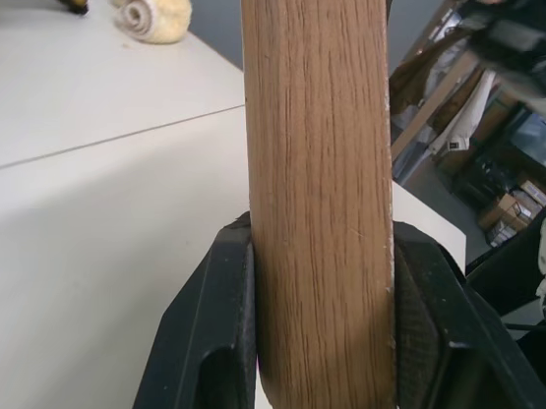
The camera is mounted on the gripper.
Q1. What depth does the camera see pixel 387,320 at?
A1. 7.3 cm.

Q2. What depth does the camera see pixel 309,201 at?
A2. 7.4 cm.

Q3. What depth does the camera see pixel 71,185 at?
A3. 28.4 cm.

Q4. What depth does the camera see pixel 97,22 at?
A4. 52.4 cm.

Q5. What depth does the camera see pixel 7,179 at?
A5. 26.0 cm.

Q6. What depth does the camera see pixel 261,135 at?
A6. 8.0 cm.

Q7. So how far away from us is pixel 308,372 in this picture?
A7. 7.4 cm.

